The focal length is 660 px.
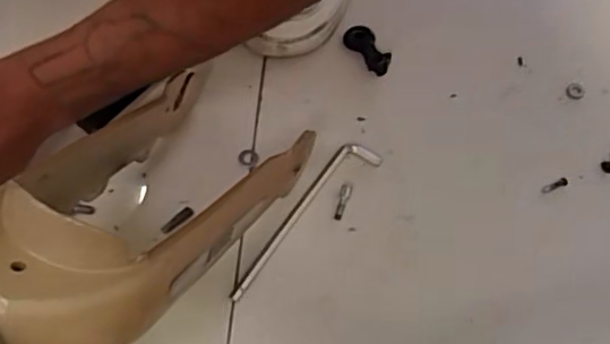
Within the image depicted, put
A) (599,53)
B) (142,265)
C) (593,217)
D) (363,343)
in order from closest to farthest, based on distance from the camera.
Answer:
(142,265), (363,343), (593,217), (599,53)

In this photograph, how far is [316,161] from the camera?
0.447 meters

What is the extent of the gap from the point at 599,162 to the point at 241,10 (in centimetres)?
26.1

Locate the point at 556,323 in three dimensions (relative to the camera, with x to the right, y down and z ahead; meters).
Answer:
(0.153, 0.092, 0.409)

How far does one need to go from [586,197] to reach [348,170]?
158 mm

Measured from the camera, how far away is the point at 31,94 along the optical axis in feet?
1.243

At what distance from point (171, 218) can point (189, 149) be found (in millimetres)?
52

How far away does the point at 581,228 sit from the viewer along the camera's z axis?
17.07 inches

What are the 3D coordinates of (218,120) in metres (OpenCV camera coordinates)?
(-0.061, -0.036, 0.461)

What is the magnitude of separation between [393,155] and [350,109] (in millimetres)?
47

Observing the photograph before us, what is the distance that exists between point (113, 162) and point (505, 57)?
29.4cm

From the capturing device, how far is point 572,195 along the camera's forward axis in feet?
1.449

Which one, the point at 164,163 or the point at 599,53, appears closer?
the point at 164,163

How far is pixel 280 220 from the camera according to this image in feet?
1.399

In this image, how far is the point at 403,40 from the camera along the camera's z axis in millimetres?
495

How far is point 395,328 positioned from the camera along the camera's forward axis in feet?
1.311

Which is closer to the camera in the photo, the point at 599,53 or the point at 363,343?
the point at 363,343

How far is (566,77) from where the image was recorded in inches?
19.02

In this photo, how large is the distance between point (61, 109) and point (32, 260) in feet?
0.506

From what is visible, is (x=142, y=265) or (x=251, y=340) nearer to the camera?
(x=142, y=265)

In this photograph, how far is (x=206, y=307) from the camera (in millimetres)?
405

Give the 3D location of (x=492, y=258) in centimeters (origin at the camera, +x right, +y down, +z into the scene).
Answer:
(12.0, 5.6, 42.7)

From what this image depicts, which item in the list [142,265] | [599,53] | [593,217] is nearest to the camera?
[142,265]
